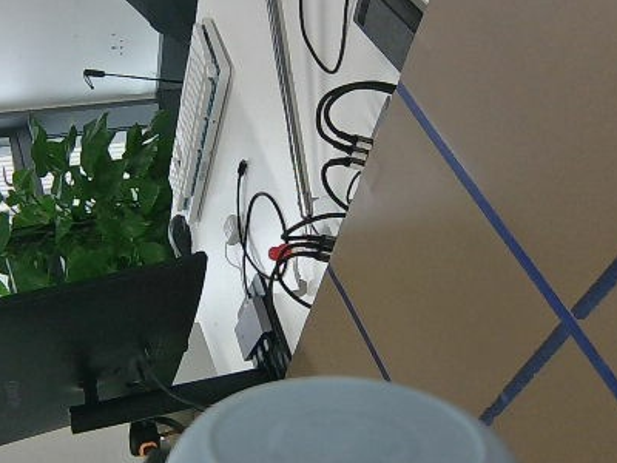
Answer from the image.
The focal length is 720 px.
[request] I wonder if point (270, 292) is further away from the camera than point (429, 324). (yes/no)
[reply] Yes
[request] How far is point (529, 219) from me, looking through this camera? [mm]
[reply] Roughly 478mm.
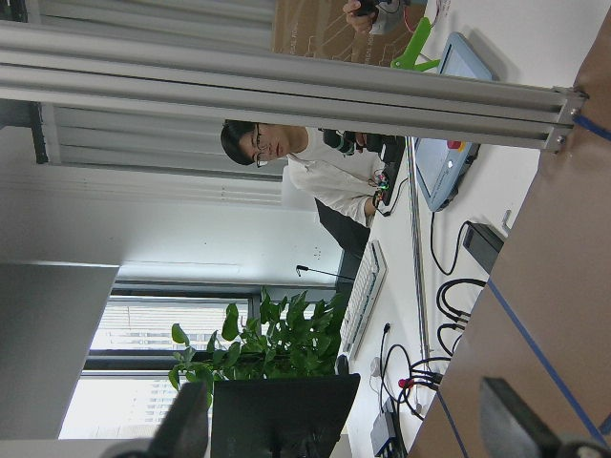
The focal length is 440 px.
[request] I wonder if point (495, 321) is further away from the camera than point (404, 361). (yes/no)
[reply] No
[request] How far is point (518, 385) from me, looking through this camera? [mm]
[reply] Roughly 547mm.
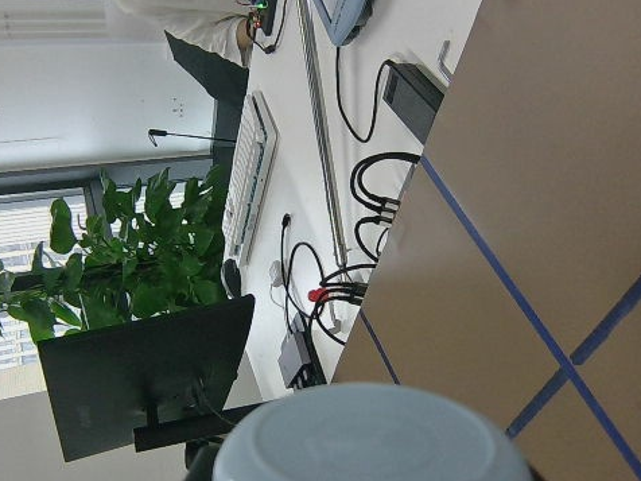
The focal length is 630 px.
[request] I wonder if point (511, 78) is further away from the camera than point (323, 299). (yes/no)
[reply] No
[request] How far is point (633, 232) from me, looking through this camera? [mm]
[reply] Roughly 393mm.
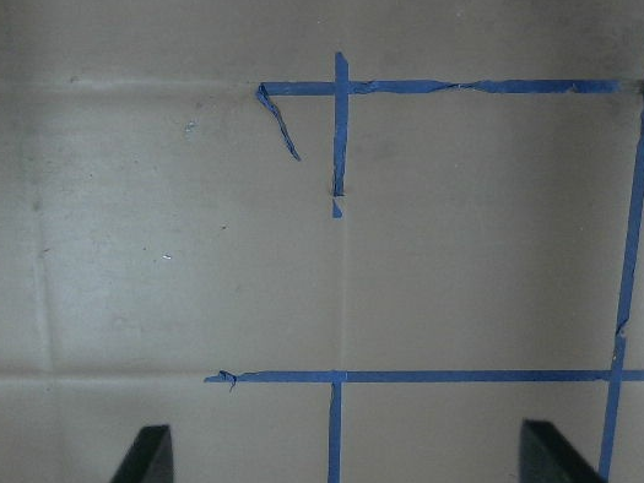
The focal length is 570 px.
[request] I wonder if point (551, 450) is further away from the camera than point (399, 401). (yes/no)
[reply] No
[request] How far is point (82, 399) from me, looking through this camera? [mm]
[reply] Roughly 492mm.
